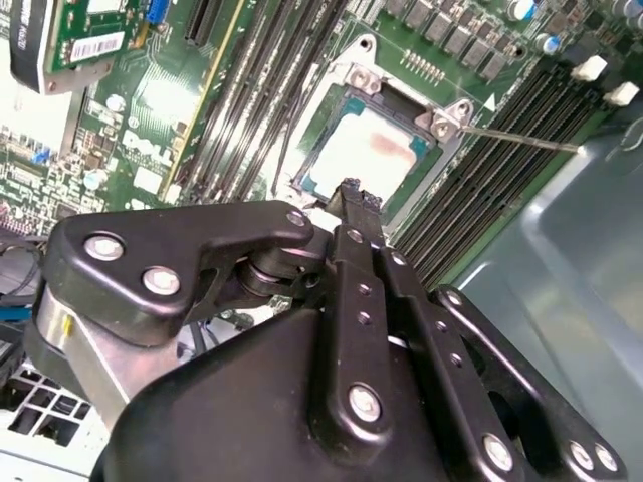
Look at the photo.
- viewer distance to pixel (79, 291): 6 cm
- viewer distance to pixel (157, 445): 5 cm
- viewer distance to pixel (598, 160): 19 cm
